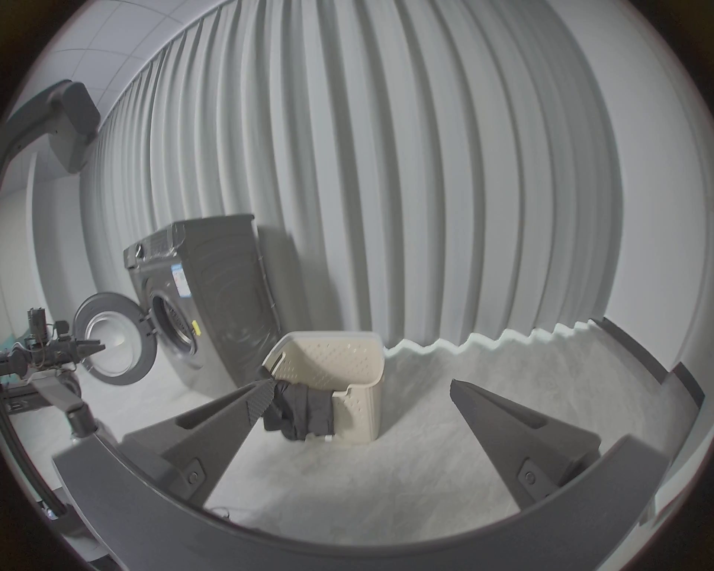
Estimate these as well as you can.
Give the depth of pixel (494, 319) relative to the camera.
94.4 cm

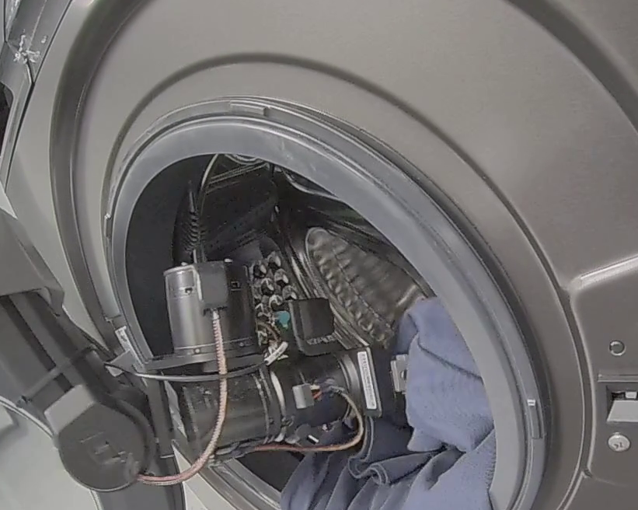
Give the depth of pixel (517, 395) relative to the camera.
13.5 cm

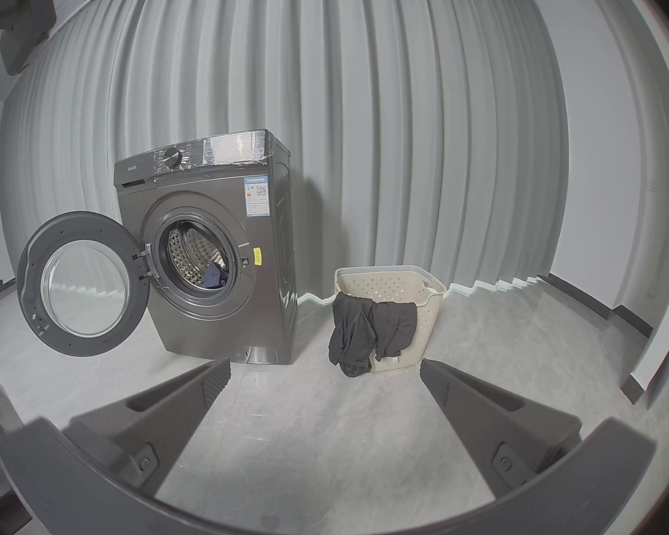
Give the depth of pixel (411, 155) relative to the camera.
104.1 cm

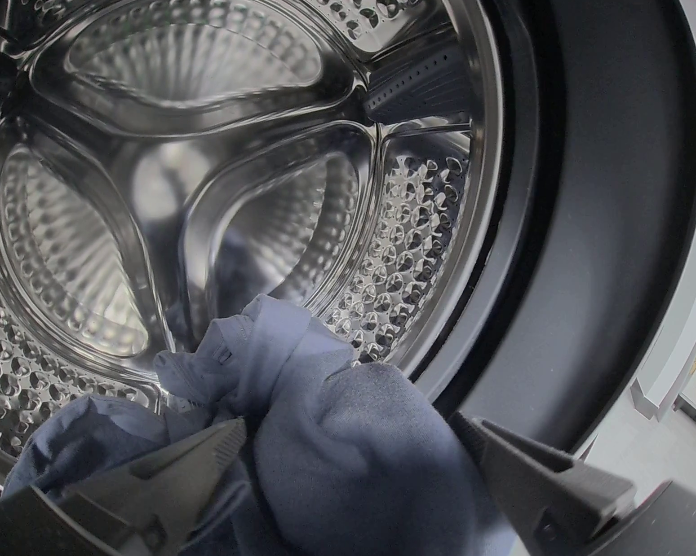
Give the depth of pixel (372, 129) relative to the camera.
27.2 cm

